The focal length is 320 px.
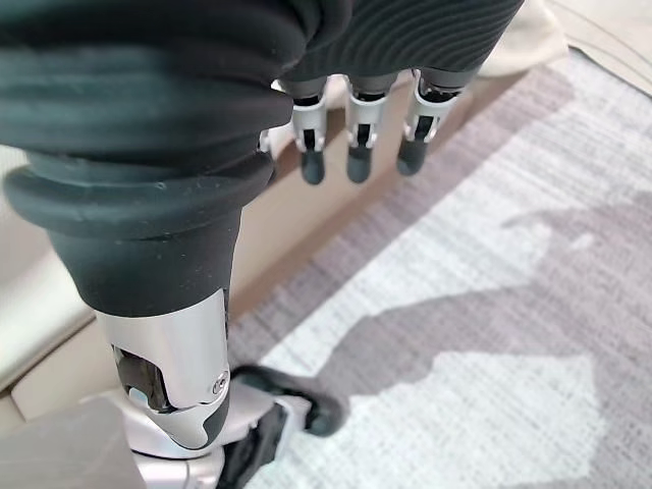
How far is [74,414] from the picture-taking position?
15.0 centimetres

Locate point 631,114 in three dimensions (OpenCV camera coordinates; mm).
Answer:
(658, -299, 649)

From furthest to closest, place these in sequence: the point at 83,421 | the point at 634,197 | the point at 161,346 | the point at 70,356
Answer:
the point at 634,197 → the point at 70,356 → the point at 83,421 → the point at 161,346

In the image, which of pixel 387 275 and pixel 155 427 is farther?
pixel 387 275

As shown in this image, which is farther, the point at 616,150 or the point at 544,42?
the point at 616,150

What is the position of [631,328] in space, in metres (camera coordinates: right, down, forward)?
(0.510, 0.109, 0.508)

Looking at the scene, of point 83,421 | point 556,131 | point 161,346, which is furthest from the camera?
point 556,131

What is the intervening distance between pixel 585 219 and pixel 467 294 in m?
0.266

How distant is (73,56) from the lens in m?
0.040

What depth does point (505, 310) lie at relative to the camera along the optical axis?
537 millimetres

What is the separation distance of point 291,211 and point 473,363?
1.242 feet

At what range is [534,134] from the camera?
25.82 inches

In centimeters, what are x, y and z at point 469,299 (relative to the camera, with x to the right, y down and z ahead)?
(27.0, 6.6, 54.8)

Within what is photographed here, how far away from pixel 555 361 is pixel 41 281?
2.230 feet

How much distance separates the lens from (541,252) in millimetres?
568

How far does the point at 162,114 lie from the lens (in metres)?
0.045

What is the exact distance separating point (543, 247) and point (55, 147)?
0.690m

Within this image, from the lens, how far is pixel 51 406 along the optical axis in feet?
1.036

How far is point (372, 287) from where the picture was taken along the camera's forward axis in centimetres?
57.0

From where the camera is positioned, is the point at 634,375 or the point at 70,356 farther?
the point at 634,375

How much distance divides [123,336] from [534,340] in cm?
60.6

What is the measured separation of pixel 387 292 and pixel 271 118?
1.741 feet

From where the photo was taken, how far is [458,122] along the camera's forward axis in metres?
0.474
